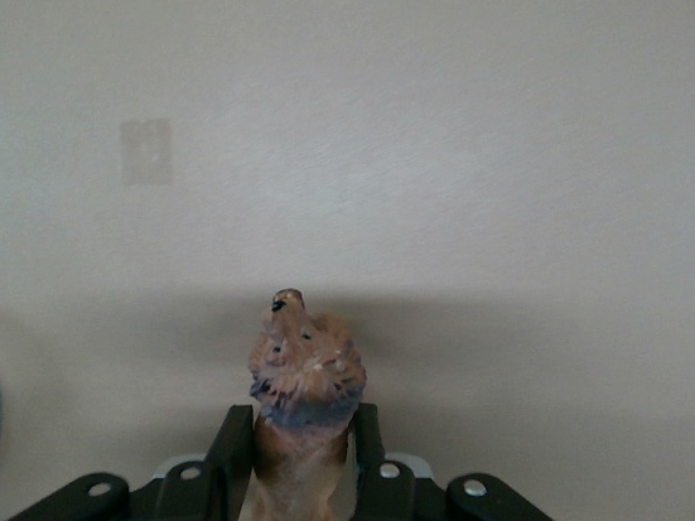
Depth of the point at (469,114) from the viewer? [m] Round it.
0.20

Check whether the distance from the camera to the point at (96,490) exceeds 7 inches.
no

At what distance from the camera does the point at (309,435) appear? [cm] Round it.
13

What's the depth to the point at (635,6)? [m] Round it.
0.20

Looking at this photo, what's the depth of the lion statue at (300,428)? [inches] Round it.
5

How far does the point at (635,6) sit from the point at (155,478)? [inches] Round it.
10

